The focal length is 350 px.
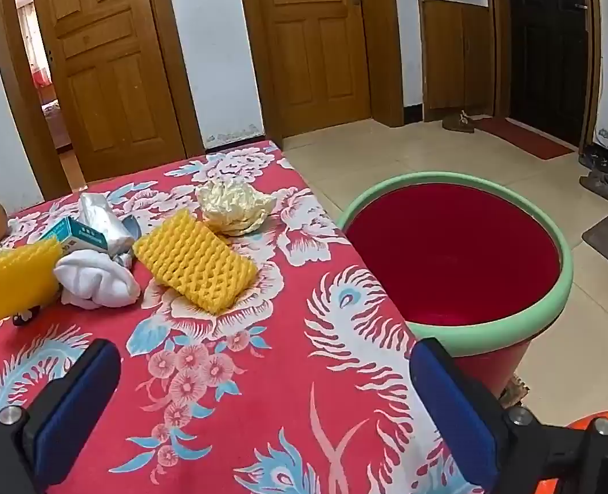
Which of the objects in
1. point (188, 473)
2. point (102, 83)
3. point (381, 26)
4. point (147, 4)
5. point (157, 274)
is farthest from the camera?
point (381, 26)

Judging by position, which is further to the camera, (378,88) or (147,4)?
(378,88)

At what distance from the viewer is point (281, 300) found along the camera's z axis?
0.242 metres

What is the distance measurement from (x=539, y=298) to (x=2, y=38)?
2165mm

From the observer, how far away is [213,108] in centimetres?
174.2

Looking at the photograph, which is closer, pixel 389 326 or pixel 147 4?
pixel 389 326

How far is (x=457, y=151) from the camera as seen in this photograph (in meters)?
1.828

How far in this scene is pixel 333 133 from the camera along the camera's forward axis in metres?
2.216

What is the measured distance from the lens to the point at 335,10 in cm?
190.1

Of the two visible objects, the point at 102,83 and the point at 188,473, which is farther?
the point at 102,83

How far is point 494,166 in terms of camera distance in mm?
1641

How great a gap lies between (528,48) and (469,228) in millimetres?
2566

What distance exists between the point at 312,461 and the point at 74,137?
7.894 ft

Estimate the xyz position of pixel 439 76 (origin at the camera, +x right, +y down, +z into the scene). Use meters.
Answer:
(0.981, -1.173, 2.127)

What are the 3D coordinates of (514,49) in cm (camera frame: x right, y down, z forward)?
(168.2, -148.9, 204.7)

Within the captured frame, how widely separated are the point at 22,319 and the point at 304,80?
218.0 centimetres

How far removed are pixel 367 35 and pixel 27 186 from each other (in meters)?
2.344

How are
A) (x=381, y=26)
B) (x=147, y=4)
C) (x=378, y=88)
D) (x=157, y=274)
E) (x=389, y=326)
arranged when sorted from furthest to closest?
(x=378, y=88)
(x=381, y=26)
(x=147, y=4)
(x=157, y=274)
(x=389, y=326)

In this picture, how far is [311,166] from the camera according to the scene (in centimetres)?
179.8

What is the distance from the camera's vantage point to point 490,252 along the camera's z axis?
39.8 centimetres

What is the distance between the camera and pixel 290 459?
14.8 centimetres

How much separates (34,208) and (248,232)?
0.415 metres

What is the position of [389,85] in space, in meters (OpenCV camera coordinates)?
(0.586, -1.062, 2.115)
